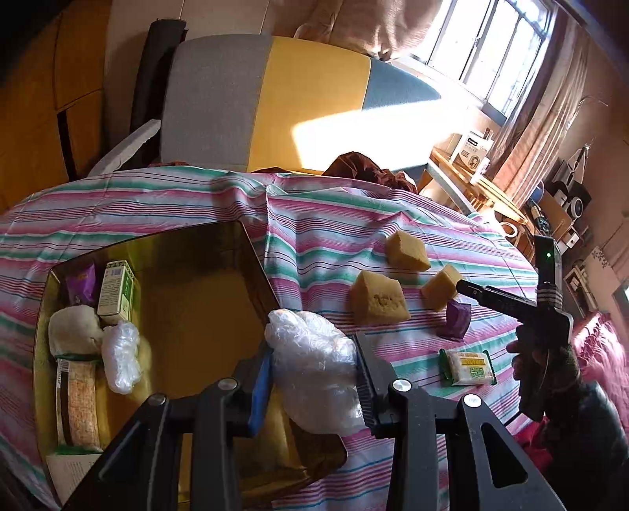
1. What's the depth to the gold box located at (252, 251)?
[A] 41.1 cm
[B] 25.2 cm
[B] 25.2 cm
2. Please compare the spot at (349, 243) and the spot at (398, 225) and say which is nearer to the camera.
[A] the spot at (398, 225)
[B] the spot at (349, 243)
[B] the spot at (349, 243)
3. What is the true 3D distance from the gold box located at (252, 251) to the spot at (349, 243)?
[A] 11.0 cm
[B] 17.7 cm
[B] 17.7 cm
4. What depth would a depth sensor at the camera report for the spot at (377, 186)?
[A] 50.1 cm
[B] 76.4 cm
[A] 50.1 cm
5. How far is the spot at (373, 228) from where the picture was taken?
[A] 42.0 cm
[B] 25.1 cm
[A] 42.0 cm
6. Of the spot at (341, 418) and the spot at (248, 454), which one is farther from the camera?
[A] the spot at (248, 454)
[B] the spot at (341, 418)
[A] the spot at (248, 454)
